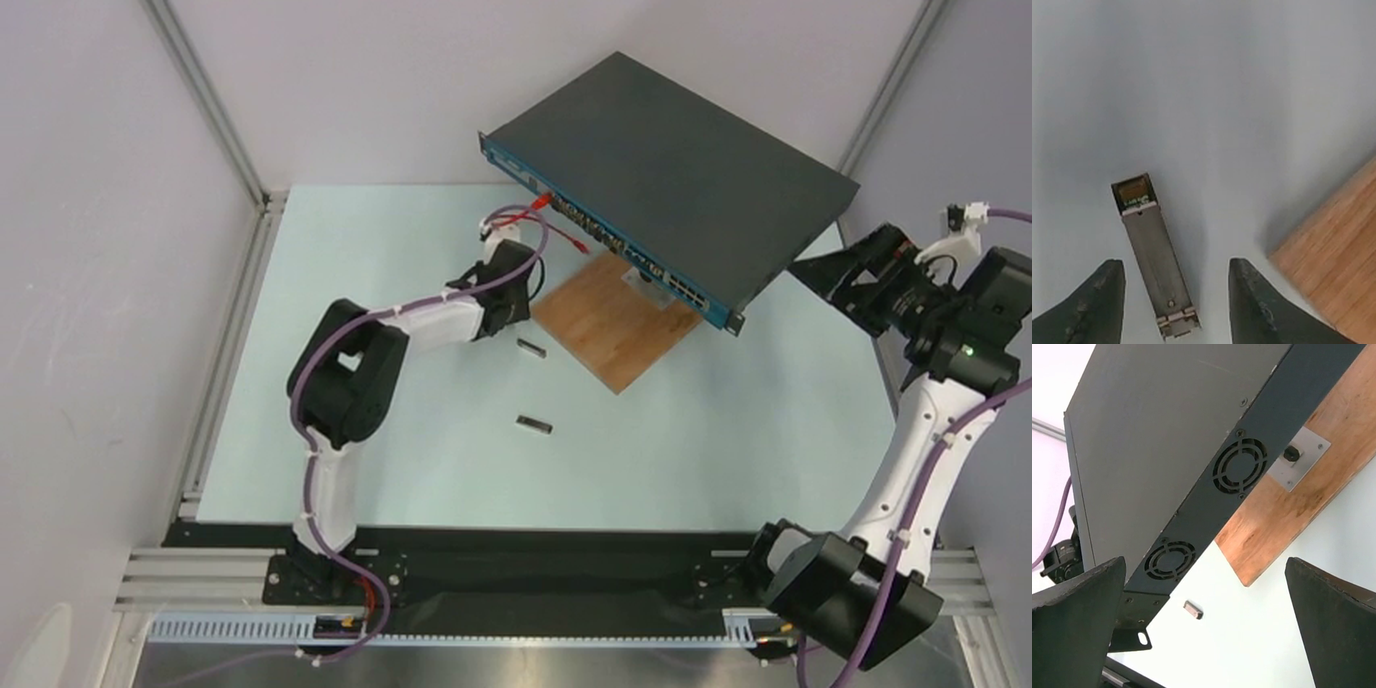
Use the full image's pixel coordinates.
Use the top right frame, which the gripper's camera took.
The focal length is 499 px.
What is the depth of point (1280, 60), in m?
0.17
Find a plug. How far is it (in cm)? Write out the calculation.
Pixel: (1156, 259)
Opposite edges: (1129, 178), (1182, 335)
Apparent size = √((1182 − 1129)² + (335 − 178)²) = 166 px
True size ≈ 5.5 cm
Distance from the camera = focal length × true size / apparent size = 499 × 5.5 / 166 = 16.5 cm
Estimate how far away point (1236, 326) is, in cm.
13.0
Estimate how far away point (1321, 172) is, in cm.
17.0
